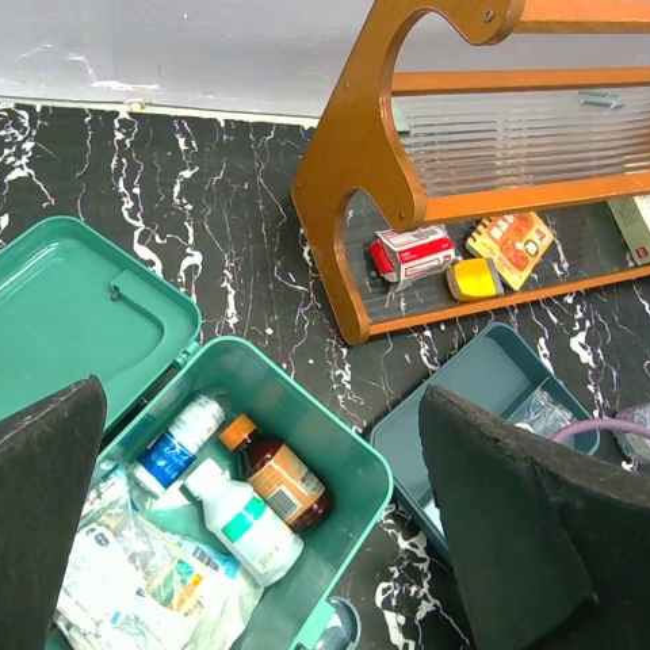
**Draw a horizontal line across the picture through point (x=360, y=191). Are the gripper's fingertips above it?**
No

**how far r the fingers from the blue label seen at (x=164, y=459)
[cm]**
Approximately 27.9cm

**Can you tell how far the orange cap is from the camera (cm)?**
Approximately 42.1cm

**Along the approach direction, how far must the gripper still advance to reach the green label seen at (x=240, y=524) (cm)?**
Approximately 5.8cm

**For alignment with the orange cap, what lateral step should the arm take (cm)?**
Left 1.9cm

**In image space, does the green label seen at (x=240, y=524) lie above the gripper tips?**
No

